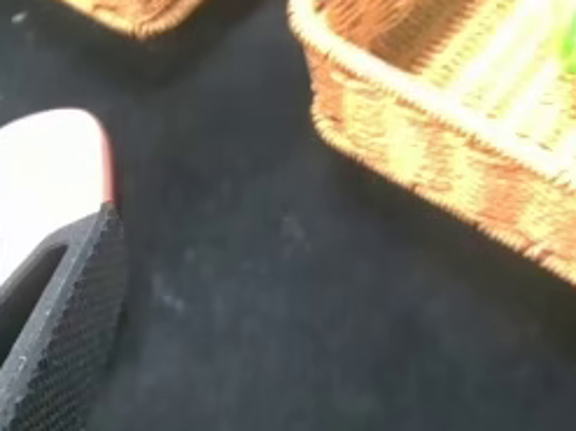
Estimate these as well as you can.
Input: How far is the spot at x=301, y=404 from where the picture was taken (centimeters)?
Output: Its depth is about 29.4cm.
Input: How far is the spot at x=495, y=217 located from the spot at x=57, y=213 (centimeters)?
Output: 18.4cm
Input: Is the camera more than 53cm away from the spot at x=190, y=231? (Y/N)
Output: N
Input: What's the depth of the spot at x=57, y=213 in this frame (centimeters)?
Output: The depth is 33.0cm.
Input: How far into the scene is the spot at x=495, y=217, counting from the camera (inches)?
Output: The depth is 12.0in.
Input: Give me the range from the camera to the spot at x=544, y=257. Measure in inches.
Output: About 11.9in.
